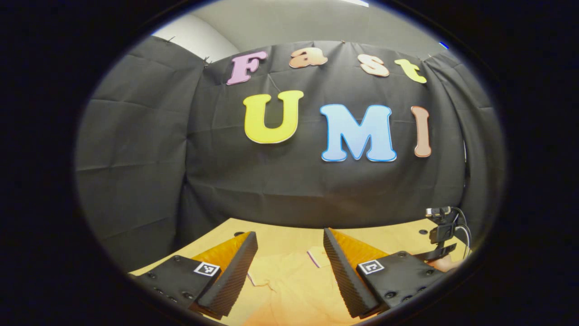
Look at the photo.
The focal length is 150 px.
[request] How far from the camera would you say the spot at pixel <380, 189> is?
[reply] Depth: 58.9 cm.
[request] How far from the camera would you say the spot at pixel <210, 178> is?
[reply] Depth: 81.9 cm.
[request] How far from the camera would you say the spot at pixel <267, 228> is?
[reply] Depth: 65.6 cm.
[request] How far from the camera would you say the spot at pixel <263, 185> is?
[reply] Depth: 73.5 cm.
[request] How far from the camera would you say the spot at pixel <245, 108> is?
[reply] Depth: 79.3 cm.
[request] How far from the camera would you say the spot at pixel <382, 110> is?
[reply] Depth: 58.0 cm.
